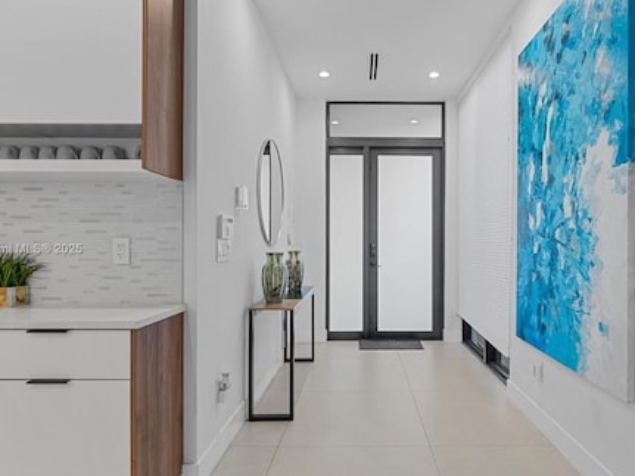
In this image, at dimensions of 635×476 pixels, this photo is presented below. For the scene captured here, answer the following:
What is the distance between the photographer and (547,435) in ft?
9.87

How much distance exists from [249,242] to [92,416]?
1915 mm

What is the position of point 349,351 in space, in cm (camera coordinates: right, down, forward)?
(35, 120, 567)

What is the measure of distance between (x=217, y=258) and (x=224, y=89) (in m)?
0.97

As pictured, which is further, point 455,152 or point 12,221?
point 455,152

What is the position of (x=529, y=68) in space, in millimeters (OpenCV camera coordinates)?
(1329, -1060, 3303)

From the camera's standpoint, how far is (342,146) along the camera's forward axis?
6.33m

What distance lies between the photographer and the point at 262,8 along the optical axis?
3.97m

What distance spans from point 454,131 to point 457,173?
0.48 meters

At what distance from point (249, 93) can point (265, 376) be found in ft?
7.06

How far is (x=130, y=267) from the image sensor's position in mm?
2541

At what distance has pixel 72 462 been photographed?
6.66 ft

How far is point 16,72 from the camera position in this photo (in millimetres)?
2269

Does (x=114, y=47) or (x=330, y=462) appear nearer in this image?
(x=114, y=47)

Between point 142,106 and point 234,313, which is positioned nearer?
point 142,106

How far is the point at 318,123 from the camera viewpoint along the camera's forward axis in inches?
246

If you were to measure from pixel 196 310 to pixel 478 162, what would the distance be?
334 cm

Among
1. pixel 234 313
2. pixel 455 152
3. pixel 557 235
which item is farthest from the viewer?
pixel 455 152

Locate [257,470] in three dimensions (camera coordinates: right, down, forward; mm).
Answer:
(-299, 1171, 2732)

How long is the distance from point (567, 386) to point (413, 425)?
1.03 m

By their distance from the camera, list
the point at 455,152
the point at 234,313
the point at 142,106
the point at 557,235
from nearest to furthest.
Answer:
the point at 142,106 < the point at 557,235 < the point at 234,313 < the point at 455,152

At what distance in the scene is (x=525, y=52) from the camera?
3.40 metres

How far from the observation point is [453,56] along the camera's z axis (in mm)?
4748
